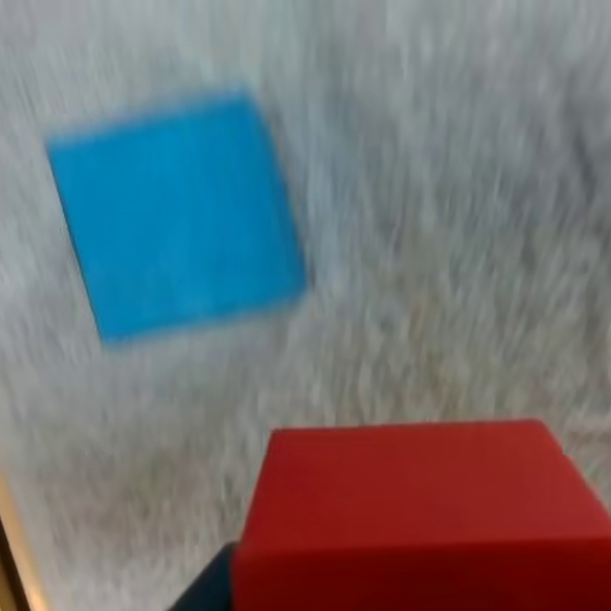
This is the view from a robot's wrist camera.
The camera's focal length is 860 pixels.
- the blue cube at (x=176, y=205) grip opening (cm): 4
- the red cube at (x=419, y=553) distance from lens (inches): 3
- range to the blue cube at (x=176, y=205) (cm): 17
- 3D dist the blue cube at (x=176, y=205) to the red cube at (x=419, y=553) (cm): 11
